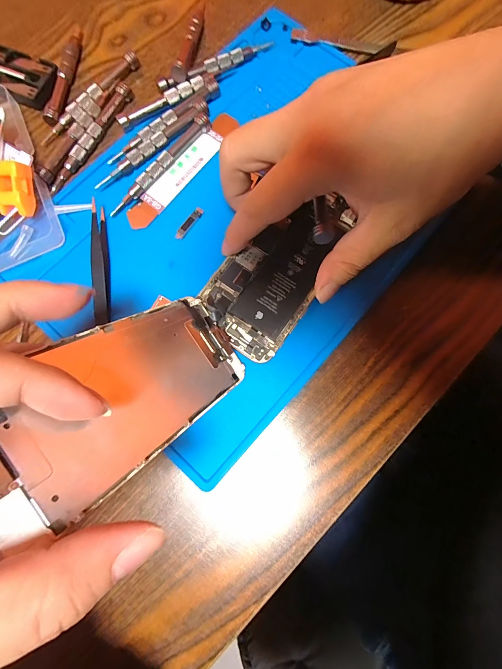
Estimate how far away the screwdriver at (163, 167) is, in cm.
22.0
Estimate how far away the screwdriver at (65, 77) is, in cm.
24.0
